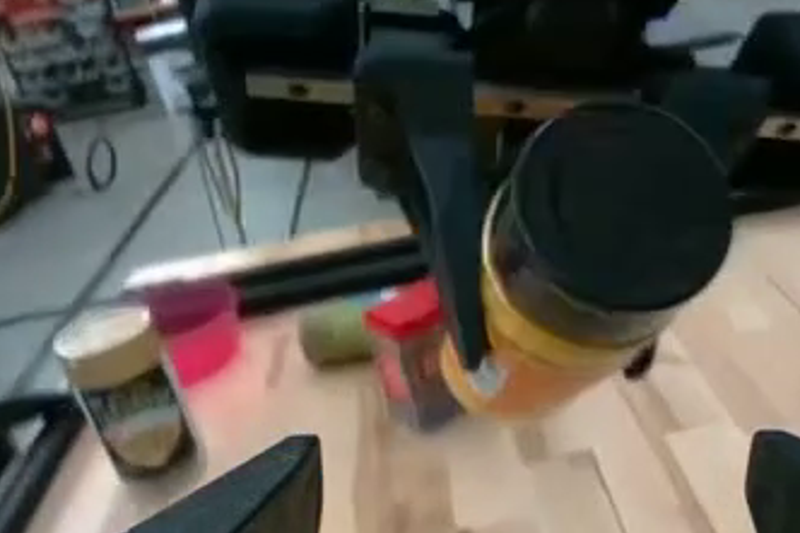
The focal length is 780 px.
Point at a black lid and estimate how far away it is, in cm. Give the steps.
Pixel: (620, 189)
Edges: (516, 206), (728, 206)
Size in the image = 728 - 516 = 212 px
Real size ≈ 4.1 cm
Depth = focal length · real size / size in the image = 780 · 4.1 / 212 = 15.1 cm
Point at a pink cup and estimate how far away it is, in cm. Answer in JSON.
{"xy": [193, 307], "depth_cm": 67.8}
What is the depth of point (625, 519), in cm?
41.3
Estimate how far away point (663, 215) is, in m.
0.148
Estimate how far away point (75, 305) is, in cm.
292.0
